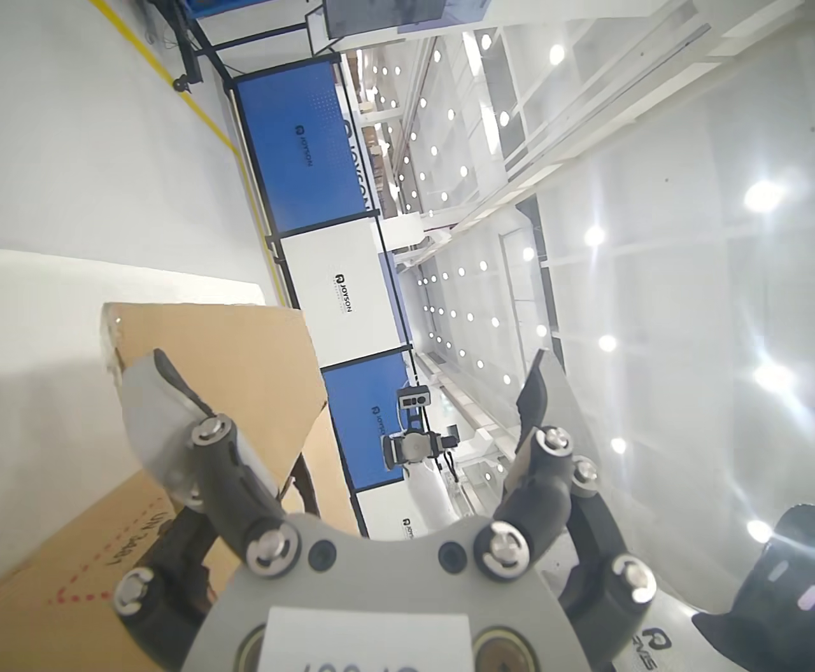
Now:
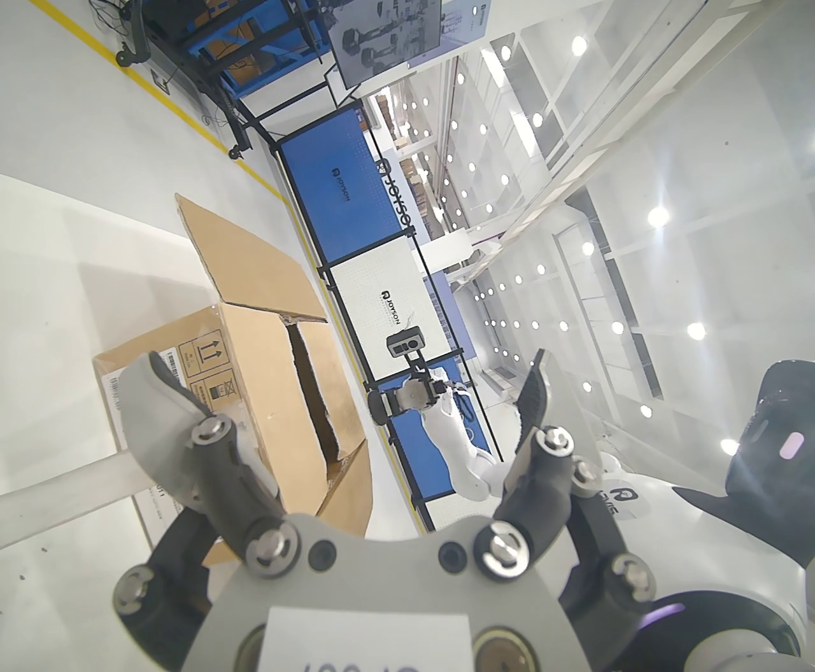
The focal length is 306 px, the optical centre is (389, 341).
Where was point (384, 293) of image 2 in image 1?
[339, 276]
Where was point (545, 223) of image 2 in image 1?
[495, 222]
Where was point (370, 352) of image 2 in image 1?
[316, 336]
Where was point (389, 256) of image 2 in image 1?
[348, 238]
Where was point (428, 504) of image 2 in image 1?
[359, 494]
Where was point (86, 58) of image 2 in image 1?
out of view
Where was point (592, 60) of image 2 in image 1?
[565, 71]
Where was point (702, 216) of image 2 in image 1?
[633, 244]
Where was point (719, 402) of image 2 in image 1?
[618, 407]
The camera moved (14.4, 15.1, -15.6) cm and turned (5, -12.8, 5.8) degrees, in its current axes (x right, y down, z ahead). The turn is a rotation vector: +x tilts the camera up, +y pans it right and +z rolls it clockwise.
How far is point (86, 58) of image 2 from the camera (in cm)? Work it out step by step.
Same point in image 1: out of view, so can't triangulate
Depth by eye ~ 117.5 cm
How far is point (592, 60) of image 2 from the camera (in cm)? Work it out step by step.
Same point in image 1: (565, 71)
Lens distortion: too large to triangulate
Depth by eye ~ 313.3 cm
